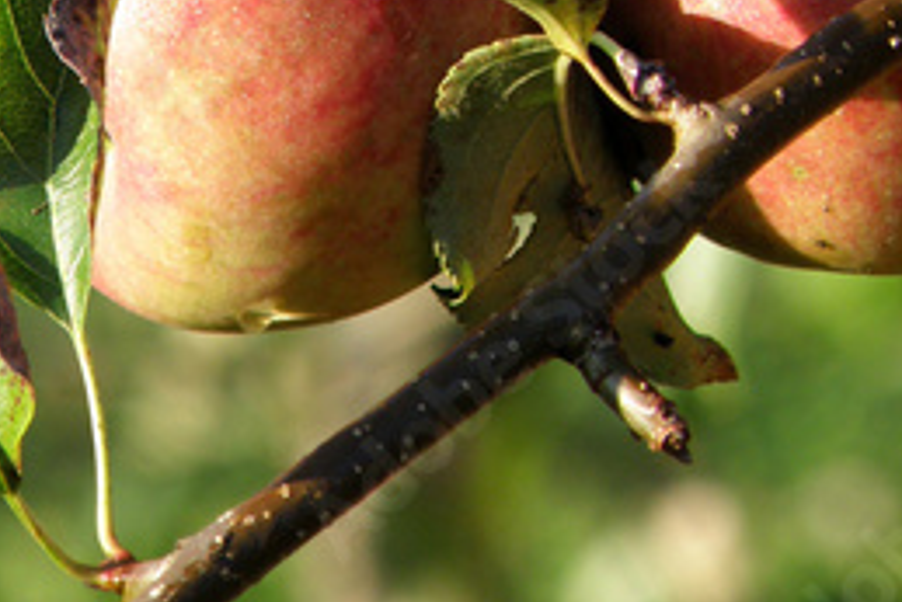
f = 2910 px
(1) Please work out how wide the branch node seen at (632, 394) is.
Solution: 0.2 in
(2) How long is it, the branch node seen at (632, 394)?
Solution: 0.7 in
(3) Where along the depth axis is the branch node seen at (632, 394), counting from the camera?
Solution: 12.3 in
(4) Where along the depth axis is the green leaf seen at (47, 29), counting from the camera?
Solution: 13.1 in
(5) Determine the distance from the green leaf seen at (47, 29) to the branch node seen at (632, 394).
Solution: 3.1 in
